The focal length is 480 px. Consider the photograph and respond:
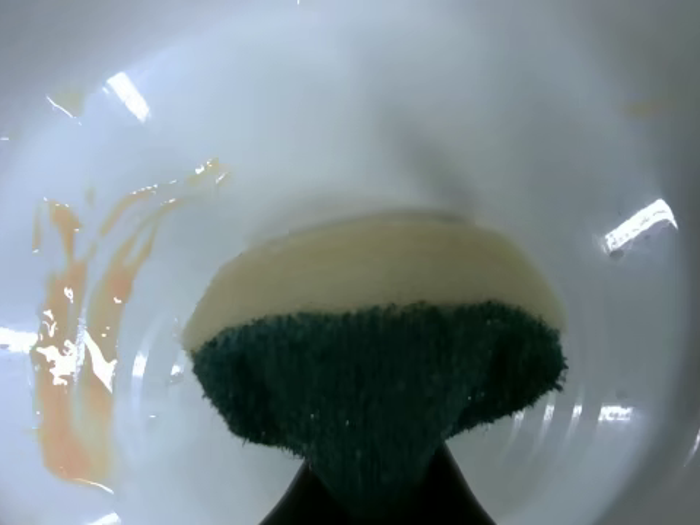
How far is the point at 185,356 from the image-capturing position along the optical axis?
0.310 feet

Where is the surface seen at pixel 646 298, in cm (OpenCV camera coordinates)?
(6.1, 0.7, 9.3)

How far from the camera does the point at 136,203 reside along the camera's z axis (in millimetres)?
86

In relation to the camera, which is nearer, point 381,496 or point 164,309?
point 381,496

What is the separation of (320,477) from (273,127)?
56 millimetres

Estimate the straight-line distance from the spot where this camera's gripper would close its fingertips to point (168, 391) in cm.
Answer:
4.2

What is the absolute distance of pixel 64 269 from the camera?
0.288ft

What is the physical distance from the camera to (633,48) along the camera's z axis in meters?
0.079

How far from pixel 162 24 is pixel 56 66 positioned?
0.69 inches

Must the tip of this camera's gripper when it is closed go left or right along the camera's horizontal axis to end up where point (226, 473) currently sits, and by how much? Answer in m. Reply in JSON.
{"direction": "left", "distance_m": 0.031}

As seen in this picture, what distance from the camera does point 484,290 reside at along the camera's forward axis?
3.57 inches

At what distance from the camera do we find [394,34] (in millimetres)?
77

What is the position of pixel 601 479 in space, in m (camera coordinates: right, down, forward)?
(0.057, 0.049, 0.102)

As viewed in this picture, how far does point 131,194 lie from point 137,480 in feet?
0.194

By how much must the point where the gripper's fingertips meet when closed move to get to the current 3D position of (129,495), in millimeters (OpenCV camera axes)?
(-52, 14, 6)

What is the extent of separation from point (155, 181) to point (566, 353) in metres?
0.087

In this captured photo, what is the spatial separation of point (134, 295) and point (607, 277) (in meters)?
0.092

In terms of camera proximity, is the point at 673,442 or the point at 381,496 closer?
the point at 381,496

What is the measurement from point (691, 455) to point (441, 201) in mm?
81

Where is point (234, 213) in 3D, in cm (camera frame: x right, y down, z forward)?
(-2.1, -0.9, 8.7)

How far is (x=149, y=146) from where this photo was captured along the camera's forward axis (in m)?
0.083

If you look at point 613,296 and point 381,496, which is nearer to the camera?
point 381,496

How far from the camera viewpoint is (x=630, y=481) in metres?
0.101

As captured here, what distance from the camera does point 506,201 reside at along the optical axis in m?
0.087
